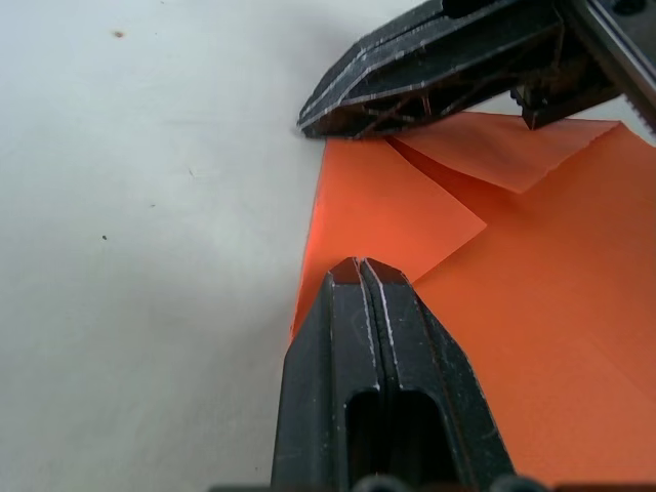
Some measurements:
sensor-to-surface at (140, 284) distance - 8.8 cm
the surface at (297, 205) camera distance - 11.1 cm
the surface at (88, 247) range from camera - 8.9 cm
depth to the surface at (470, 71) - 9.8 cm
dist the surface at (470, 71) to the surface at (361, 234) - 4.8 cm
